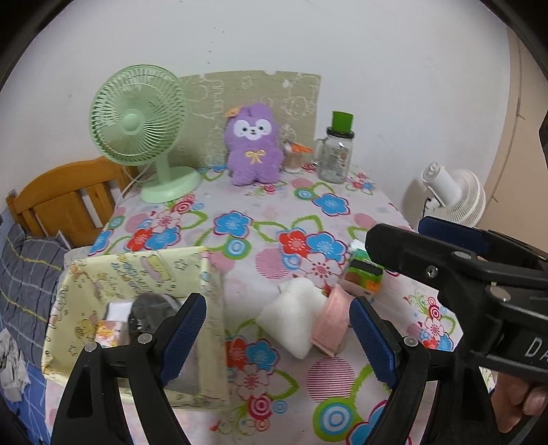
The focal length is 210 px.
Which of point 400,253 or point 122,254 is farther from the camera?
point 122,254

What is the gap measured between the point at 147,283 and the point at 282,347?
0.179 metres

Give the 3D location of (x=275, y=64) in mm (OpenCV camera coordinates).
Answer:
(-1, -461, 416)

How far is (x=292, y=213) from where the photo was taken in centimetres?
42.1

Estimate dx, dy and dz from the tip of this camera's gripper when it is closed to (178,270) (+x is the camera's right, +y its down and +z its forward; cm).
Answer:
(-10.8, 0.0, 8.4)

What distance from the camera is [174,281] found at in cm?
22.2

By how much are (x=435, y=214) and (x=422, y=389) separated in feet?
2.656

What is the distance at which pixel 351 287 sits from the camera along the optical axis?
27.4cm

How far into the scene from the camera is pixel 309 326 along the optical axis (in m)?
0.228

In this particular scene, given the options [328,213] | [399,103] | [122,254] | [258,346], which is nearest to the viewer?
[122,254]

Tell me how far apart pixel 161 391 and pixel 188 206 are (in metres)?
0.434

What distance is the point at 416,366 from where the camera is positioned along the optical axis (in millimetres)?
54

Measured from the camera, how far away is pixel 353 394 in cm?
17.8

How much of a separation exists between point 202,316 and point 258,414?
0.152 metres

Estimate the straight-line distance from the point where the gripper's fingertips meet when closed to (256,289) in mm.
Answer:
162

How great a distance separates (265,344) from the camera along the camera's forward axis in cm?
22.7

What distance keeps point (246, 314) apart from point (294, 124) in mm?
523

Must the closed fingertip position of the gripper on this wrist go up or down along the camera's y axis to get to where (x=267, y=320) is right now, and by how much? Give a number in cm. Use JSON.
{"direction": "down", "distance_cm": 5.9}

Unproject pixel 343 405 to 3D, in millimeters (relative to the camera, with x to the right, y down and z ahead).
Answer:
(74, 183, 169)

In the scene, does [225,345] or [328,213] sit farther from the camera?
[328,213]

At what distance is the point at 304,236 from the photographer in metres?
0.370

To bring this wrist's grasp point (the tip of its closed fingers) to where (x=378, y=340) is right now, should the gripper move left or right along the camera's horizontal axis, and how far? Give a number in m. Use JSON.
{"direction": "right", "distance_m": 0.044}

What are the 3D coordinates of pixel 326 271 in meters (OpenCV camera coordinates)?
(0.077, 0.049, 0.313)

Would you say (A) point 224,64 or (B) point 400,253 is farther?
(A) point 224,64

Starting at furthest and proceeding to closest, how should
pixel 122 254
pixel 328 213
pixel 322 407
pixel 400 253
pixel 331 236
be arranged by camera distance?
pixel 328 213
pixel 331 236
pixel 122 254
pixel 322 407
pixel 400 253

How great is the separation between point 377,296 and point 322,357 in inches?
4.96

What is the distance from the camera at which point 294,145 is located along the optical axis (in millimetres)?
507
